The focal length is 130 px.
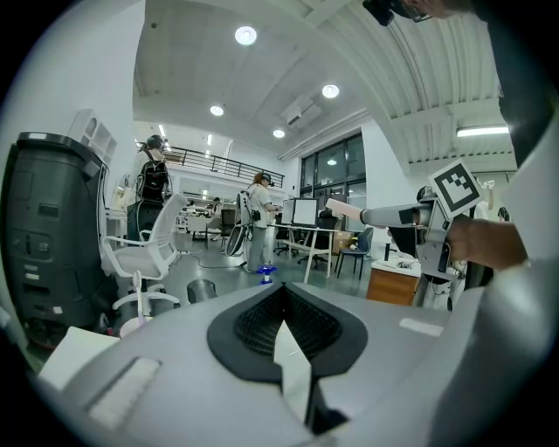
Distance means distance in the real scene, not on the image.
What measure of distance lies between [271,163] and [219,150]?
8.980 ft

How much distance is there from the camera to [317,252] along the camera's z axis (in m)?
1.716

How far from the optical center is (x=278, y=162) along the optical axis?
7.040 meters

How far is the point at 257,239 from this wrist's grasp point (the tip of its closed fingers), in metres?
1.723

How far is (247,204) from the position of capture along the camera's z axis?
166.1 centimetres

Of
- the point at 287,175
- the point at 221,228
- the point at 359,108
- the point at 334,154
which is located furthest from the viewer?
the point at 287,175

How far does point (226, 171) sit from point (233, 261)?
4.841m

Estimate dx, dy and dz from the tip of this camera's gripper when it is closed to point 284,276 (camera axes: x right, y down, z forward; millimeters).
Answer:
(23, 739, 1697)

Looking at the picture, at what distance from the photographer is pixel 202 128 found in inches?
174.23

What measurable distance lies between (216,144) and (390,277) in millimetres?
7343

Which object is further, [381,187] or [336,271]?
[381,187]

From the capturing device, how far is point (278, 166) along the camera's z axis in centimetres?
705.6

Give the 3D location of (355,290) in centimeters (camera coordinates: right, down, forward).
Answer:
(92.2, 87.8, 143.7)

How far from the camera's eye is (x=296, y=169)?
6413 mm

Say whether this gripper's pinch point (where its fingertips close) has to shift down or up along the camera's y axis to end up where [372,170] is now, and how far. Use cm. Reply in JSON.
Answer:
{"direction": "up", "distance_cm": 168.9}

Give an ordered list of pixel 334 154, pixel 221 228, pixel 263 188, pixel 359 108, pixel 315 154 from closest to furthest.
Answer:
pixel 263 188 → pixel 221 228 → pixel 359 108 → pixel 334 154 → pixel 315 154

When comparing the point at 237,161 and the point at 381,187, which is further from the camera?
the point at 237,161

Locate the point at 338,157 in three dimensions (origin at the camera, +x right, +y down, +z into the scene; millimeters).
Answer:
(2327, -2635, 4921)

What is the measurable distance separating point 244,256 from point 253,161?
17.515 feet

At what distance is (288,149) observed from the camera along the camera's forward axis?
637.6 cm

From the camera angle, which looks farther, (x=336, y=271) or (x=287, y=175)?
(x=287, y=175)

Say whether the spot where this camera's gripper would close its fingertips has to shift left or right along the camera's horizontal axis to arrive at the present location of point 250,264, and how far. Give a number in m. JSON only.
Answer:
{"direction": "left", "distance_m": 0.465}

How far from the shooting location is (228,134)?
16.745 ft

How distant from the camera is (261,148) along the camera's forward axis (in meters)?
6.158

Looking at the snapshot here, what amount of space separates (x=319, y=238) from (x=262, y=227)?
1.197 meters

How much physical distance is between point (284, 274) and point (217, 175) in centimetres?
501.0

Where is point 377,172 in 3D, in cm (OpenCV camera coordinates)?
(302.0, -154.3, 350.8)
